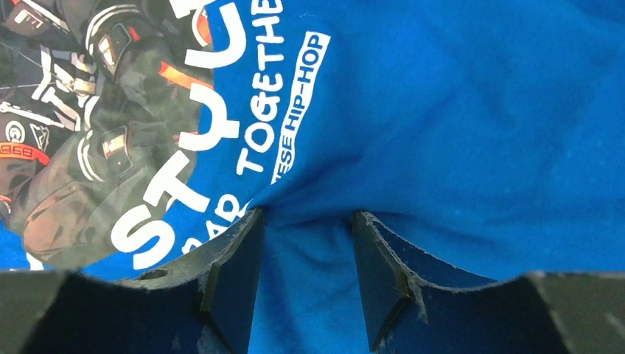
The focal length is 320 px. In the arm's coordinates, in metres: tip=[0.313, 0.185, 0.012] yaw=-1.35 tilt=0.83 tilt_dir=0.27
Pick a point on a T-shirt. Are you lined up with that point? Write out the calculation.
T-shirt: pixel (426, 112)
Where the gripper would land if lowered straight down: (307, 214)
Gap right in the picture ≈ 0.052 m
Gap up in the picture ≈ 0.046 m
Picture right, in the arm's axes = (cos(yaw), sin(yaw)) = (cos(-1.35), sin(-1.35)) = (0.219, -0.976)
Picture up, in the arm's axes = (-sin(yaw), cos(yaw)) = (0.976, 0.219)
Move = gap right × picture right + gap up × picture up = 0.052 × (0.219, -0.976) + 0.046 × (0.976, 0.219) = (0.056, -0.041) m
Target = tip + move = (0.313, 0.185) + (0.056, -0.041) = (0.369, 0.144) m
Distance to move = √(0.056² + (-0.041)²) = 0.069 m
Lined up (within 0.02 m)? 0.069 ≥ 0.02, so no
